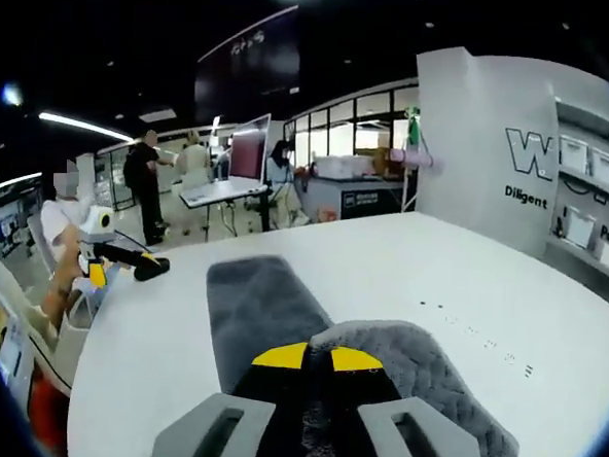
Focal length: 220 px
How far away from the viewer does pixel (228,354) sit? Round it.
0.22 m
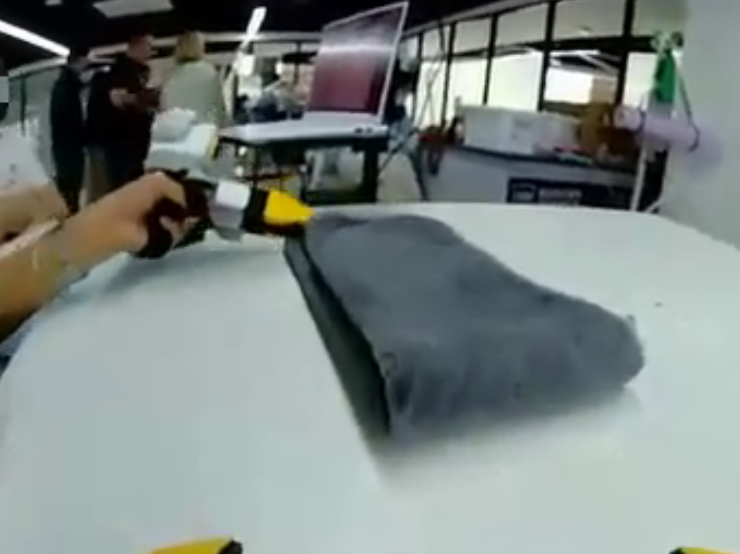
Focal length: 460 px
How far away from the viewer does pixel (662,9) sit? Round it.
2.73 m
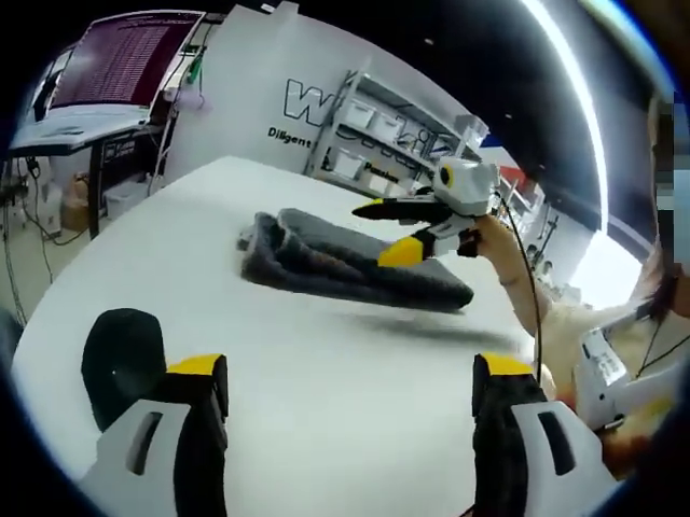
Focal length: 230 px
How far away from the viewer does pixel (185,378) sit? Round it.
0.06 m
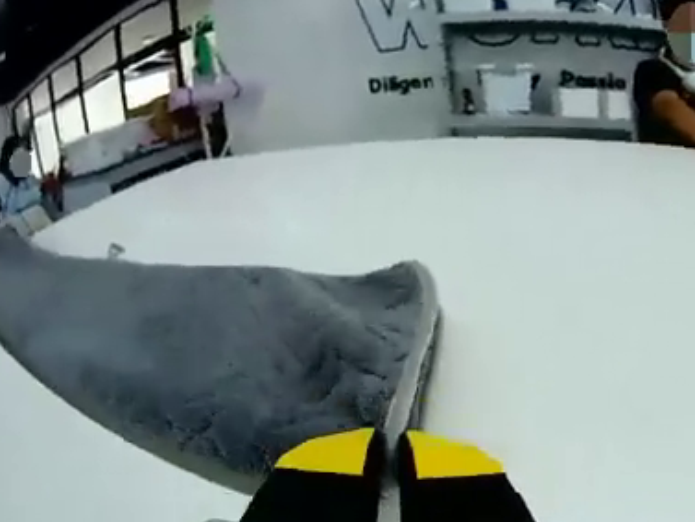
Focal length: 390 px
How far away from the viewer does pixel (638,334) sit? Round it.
0.18 m
